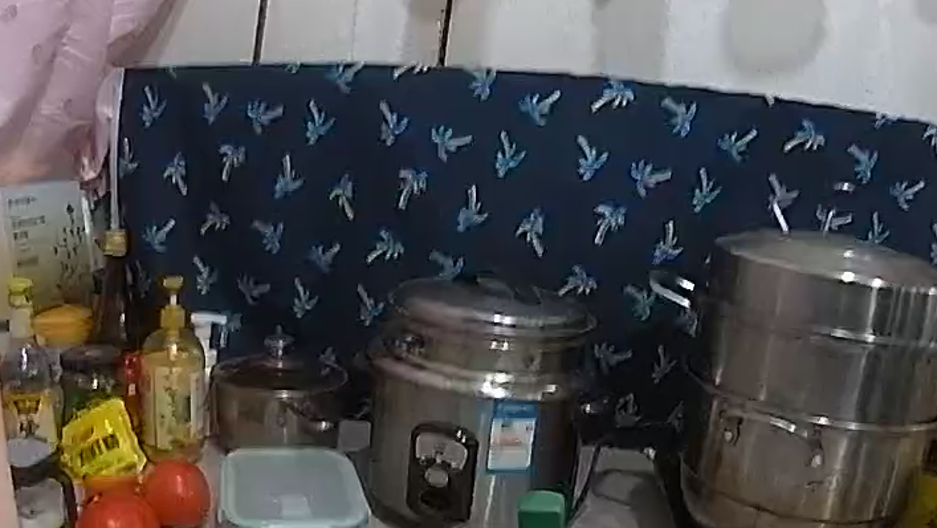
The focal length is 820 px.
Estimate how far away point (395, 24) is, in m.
1.119
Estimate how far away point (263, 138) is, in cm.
106.0
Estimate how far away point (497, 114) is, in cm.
103.7
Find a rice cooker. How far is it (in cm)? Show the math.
Position in the image: (479, 425)
Edges: (371, 401), (575, 420)
Apparent size = sqrt((575 - 371)^2 + (420 - 401)^2) = 205 px
Physical size ≈ 22.1 cm
Depth = focal length * physical size / apparent size = 820 * 22.1 / 205 = 88.4 cm
